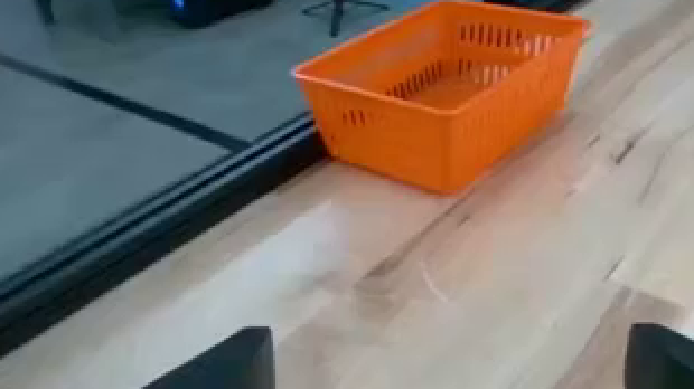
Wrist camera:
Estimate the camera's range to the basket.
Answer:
36.7 centimetres.
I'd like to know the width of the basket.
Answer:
16.1 centimetres.
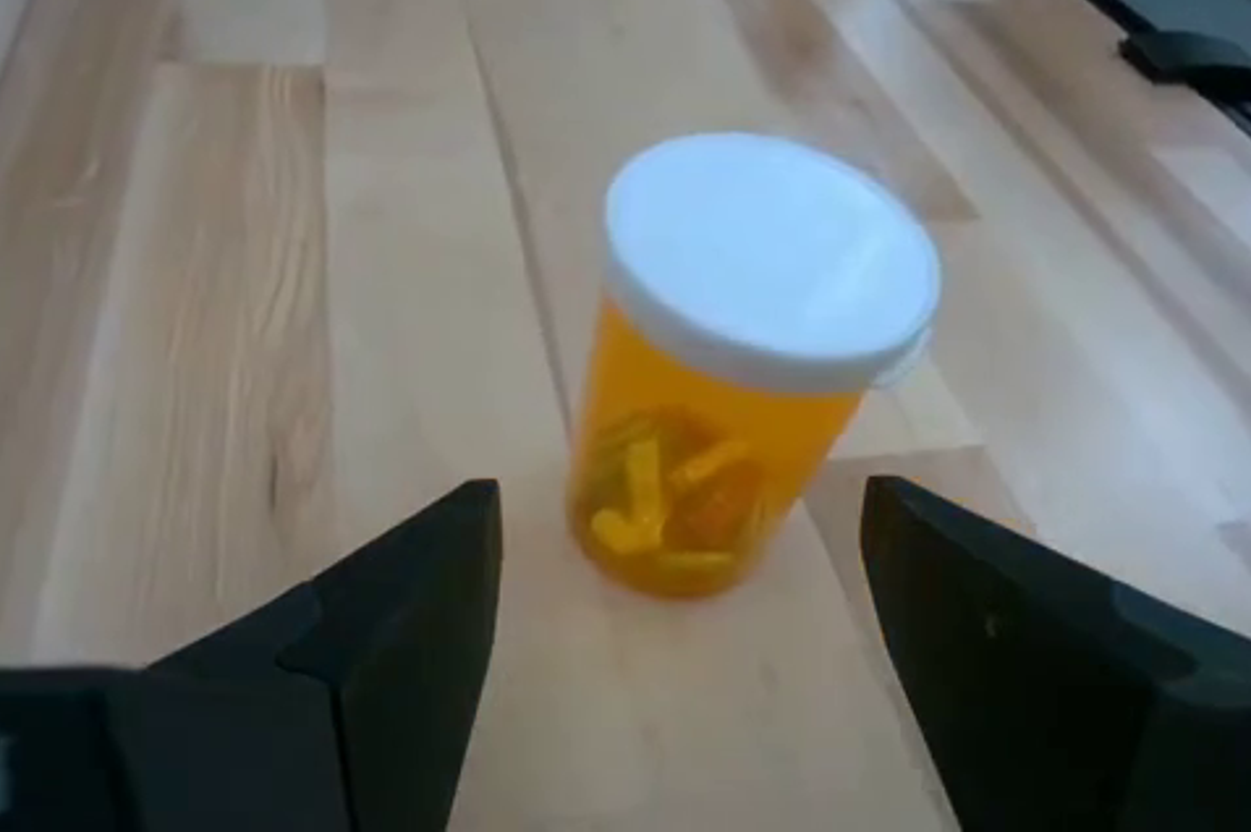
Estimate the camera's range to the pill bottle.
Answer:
10.6 centimetres.
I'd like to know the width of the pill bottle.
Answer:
3.9 centimetres.
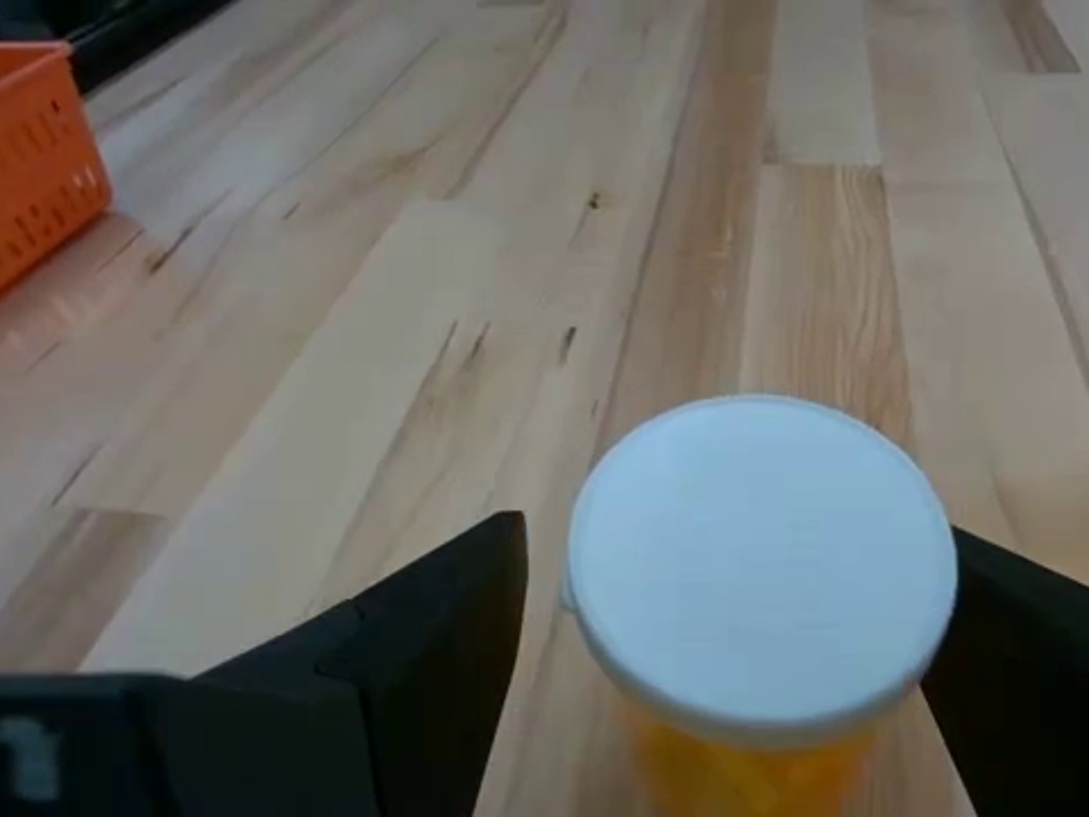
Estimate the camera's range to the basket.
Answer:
24.8 centimetres.
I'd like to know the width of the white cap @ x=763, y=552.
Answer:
4.2 centimetres.
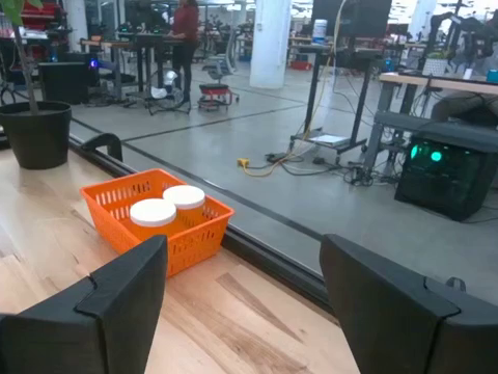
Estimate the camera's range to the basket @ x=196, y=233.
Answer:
33.3 centimetres.
